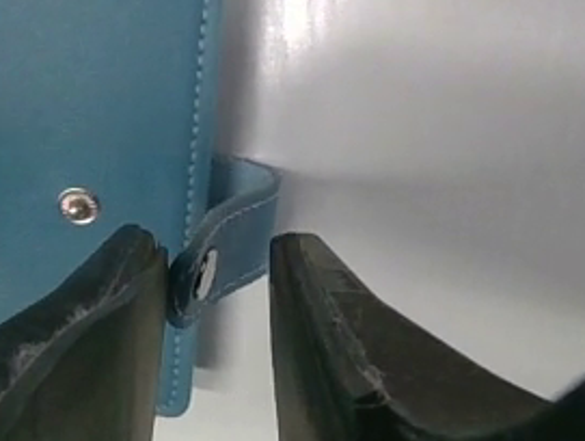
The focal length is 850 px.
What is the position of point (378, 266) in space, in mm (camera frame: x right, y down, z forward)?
(18, 10, 182)

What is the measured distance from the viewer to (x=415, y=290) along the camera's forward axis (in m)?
0.183

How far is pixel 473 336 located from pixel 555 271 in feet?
0.076

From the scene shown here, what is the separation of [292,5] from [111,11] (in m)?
0.035

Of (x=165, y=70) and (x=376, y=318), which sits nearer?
(x=376, y=318)

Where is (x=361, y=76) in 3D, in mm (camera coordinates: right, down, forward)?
(14, -28, 164)

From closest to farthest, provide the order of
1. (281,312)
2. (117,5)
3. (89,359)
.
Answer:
(89,359) < (281,312) < (117,5)

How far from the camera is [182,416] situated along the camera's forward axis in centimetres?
21.5

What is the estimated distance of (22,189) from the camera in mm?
171

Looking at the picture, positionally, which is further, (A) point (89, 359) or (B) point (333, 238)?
(B) point (333, 238)

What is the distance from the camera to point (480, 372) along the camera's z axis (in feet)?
0.287

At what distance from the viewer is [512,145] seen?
6.43 inches

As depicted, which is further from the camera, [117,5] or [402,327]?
[117,5]

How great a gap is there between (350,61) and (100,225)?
0.061 meters

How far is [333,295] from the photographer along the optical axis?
0.107m

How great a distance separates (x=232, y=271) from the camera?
6.73 inches

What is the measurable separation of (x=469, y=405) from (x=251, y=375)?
133 mm

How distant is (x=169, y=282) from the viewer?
15.4 cm

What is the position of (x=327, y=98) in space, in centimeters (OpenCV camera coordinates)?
(0.7, -2.4, 16.7)

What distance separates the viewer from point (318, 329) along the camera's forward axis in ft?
0.312

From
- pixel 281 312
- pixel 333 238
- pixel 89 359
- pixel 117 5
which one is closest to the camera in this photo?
pixel 89 359

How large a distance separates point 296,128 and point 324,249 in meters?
0.049

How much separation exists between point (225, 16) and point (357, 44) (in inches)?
1.06
